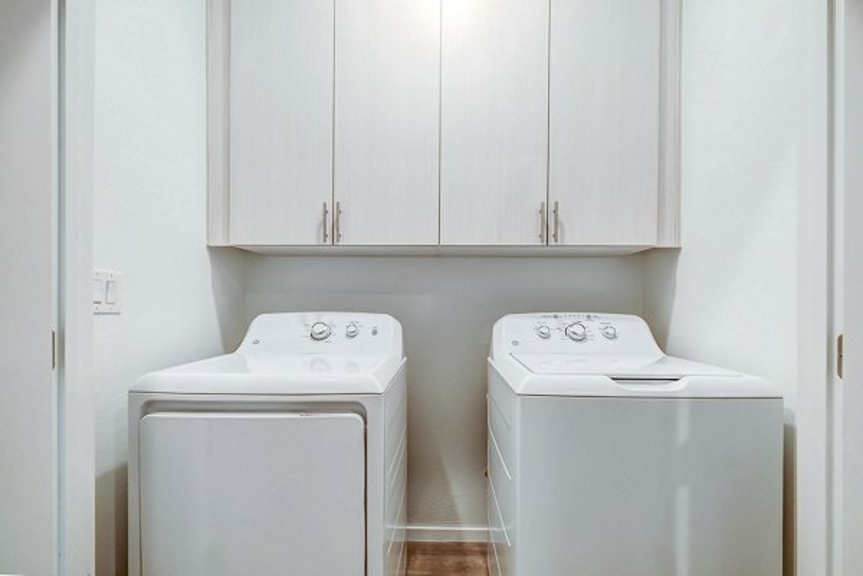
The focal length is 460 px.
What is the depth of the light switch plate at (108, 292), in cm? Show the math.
Edge pixels: (107, 270), (107, 314)
Real size ≈ 11.5 cm
Size in pixels = 314 - 270 = 44 px
Distance from the camera = focal length · real size / size in pixels = 460 · 11.5 / 44 = 120.2 cm
